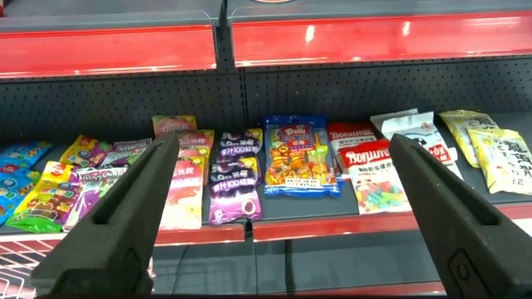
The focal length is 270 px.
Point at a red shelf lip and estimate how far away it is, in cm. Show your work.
Location: (370, 38)
Endpoints: (381, 17), (383, 60)
Span in pixels = √((383 − 381)² + (60 − 17)²) = 43 px
Actual span ≈ 3.8 cm
Distance = focal length × actual span ÷ span in pixels = 270 × 3.8 ÷ 43 = 23.9 cm
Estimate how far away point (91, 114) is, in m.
0.662
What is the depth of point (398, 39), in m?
0.250
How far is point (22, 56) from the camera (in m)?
0.246
